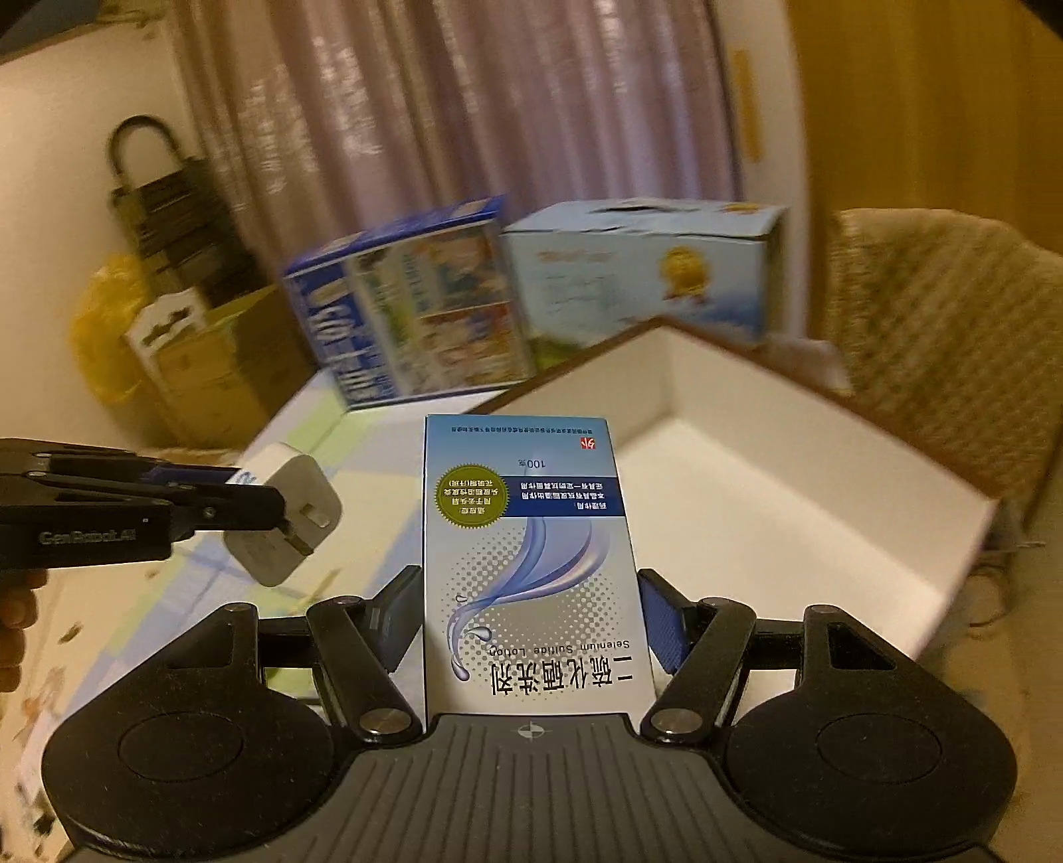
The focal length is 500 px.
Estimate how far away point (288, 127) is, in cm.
126.9
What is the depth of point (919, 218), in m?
0.379
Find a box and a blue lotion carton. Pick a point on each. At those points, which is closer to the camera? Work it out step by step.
Box: pixel (407, 307), depth ≈ 55.1 cm
Blue lotion carton: pixel (533, 609), depth ≈ 11.9 cm
Compare the depths: 11.9 < 55.1
Closer: blue lotion carton
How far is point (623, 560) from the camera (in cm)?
12.9
